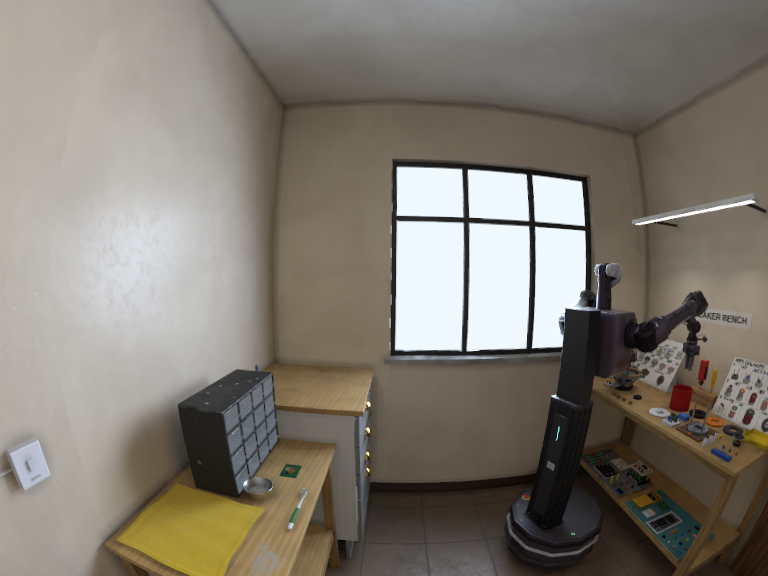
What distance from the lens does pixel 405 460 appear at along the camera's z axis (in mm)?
1838

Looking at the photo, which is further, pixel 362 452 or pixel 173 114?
pixel 362 452

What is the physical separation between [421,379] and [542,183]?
4.697 ft

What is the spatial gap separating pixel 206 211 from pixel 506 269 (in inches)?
63.55

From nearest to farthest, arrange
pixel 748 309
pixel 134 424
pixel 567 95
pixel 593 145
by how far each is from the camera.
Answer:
pixel 134 424, pixel 748 309, pixel 567 95, pixel 593 145

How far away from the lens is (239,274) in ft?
4.62

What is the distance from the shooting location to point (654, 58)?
0.87 metres

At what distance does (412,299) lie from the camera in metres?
1.87

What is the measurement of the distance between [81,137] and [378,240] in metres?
1.50

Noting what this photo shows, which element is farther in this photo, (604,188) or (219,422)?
(604,188)

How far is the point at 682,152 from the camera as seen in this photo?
1.25 meters

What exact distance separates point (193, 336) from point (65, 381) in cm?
57.8

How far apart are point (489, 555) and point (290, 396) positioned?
131.8 centimetres

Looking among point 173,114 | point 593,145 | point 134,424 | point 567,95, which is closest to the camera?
point 134,424

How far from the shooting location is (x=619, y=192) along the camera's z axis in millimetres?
1719

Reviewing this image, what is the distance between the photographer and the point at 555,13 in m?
0.83

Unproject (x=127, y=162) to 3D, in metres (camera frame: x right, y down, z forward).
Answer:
(-0.700, -0.342, 0.639)

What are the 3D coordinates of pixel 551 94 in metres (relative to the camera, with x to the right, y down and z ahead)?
(0.977, -1.128, 1.472)

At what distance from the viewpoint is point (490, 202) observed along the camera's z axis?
1.83m

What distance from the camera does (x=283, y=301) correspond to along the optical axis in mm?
1826

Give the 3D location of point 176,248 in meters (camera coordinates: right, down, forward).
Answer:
(-0.692, -0.132, 0.919)

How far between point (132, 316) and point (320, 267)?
3.836 feet

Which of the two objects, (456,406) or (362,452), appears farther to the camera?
(456,406)
